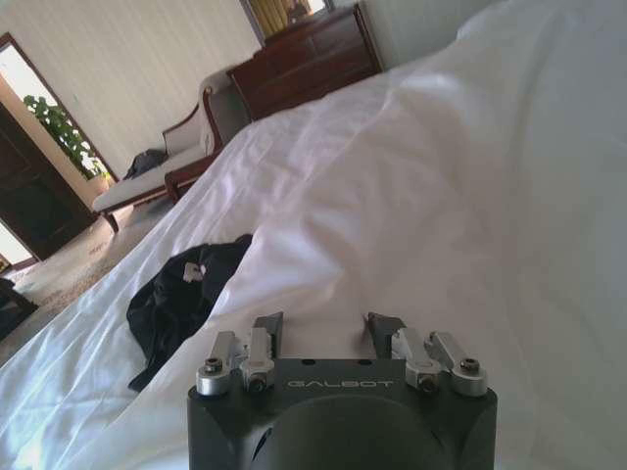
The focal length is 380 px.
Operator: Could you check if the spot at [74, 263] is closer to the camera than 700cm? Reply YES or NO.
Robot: YES
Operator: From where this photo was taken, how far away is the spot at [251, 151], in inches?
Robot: 51.3in
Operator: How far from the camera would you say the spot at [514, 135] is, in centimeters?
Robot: 37.1cm
